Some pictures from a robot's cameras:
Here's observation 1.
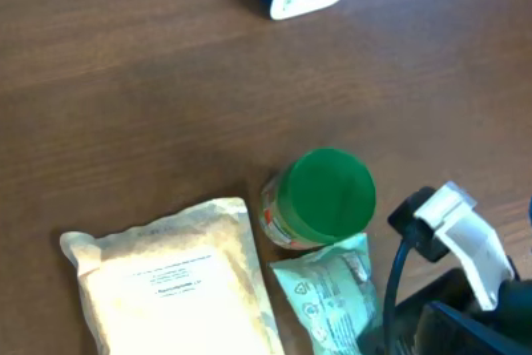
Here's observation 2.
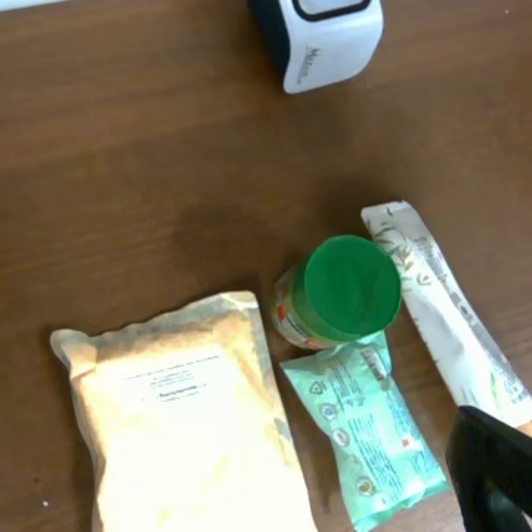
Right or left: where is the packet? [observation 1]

left

